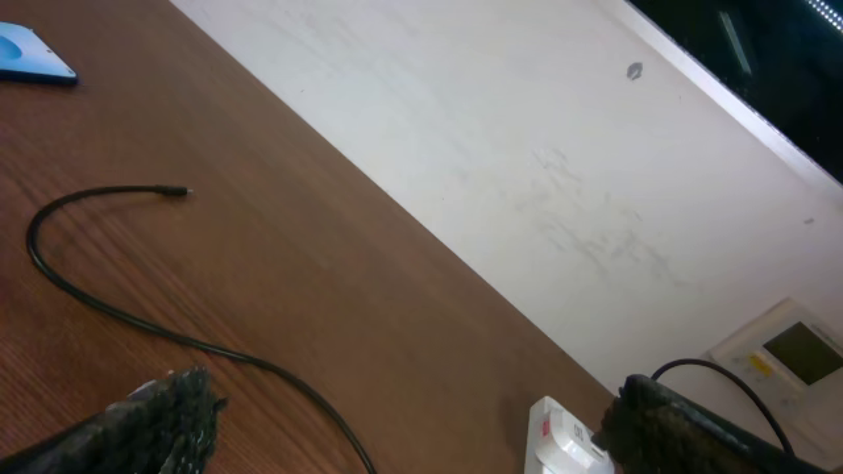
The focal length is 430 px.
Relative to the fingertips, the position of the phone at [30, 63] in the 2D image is higher.
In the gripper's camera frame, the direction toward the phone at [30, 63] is up.
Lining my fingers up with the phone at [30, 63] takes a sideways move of 0.324 m to the left.
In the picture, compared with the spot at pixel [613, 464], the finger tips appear higher.
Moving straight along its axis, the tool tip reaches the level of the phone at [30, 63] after 0.306 m.
